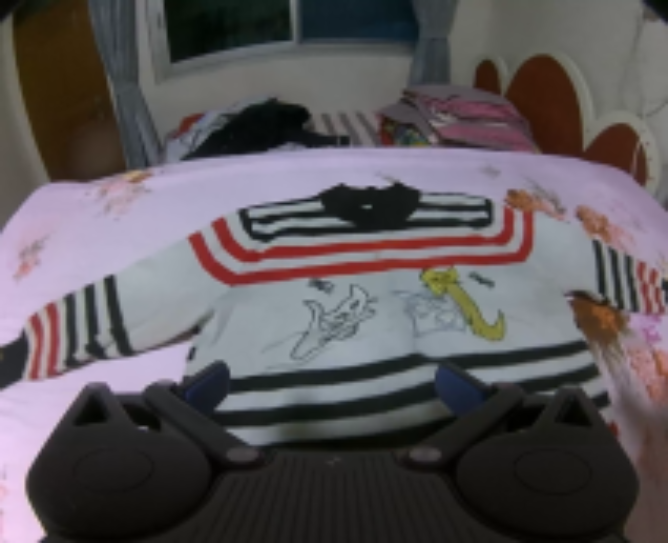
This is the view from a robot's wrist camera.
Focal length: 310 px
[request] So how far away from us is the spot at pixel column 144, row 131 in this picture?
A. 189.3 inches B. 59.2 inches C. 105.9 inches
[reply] B.
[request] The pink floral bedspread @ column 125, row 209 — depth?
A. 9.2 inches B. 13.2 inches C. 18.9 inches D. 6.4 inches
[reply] C.
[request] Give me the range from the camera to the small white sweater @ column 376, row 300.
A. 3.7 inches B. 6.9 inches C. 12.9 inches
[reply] C.
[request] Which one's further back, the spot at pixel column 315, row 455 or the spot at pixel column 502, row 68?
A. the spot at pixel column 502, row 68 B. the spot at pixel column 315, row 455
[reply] A.
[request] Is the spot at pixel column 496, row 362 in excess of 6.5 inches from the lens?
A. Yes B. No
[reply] A.
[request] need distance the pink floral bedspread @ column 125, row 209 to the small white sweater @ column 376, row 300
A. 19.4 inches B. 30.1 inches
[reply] A.
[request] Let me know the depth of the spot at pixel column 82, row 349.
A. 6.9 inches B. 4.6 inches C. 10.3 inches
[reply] C.
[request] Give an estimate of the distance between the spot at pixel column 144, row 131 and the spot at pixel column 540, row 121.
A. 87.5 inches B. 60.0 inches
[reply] A.
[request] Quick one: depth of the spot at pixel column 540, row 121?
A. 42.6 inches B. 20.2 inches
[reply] A.
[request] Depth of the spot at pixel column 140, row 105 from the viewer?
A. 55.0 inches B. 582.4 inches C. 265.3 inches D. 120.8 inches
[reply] A.
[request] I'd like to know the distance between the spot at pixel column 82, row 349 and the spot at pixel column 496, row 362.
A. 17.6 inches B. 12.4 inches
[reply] A.
